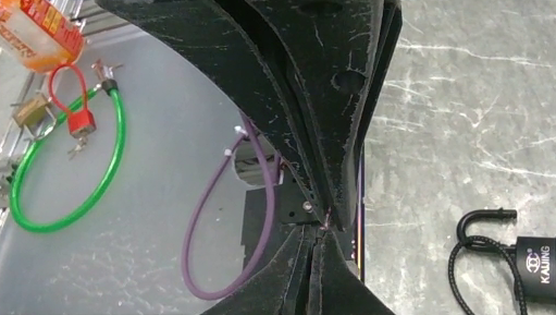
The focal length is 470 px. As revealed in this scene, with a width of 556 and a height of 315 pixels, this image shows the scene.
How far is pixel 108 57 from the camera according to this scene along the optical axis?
2.608 ft

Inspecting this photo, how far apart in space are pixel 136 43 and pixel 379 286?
1.846 ft

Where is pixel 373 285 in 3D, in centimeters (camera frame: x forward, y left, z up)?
(42.9, -9.0, -11.9)

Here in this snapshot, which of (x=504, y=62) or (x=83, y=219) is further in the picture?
(x=83, y=219)

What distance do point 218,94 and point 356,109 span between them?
1.758 ft

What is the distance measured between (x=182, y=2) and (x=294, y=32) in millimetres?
21

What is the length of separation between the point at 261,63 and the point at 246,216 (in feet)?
1.387

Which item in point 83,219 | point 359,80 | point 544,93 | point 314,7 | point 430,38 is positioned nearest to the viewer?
point 314,7

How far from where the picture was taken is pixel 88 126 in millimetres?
703

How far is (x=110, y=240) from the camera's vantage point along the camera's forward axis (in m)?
0.590

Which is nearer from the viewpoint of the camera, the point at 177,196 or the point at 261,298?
the point at 261,298

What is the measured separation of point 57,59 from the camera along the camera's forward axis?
0.799m

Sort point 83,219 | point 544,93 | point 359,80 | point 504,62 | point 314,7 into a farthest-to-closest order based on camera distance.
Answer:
1. point 83,219
2. point 504,62
3. point 544,93
4. point 359,80
5. point 314,7

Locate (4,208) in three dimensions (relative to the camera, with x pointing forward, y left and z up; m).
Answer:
(0.706, 0.382, -0.073)

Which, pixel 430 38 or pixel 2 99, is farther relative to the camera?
pixel 2 99

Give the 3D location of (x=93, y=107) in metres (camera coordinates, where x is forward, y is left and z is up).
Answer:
(0.738, 0.271, 0.073)

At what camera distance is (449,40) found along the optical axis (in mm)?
539

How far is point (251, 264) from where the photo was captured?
46.5cm

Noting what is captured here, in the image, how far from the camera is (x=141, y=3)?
87 millimetres

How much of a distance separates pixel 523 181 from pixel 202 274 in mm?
338

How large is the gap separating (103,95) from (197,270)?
1.176 feet

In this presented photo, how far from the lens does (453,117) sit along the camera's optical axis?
48.4 centimetres

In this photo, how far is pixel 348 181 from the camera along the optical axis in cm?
15.3
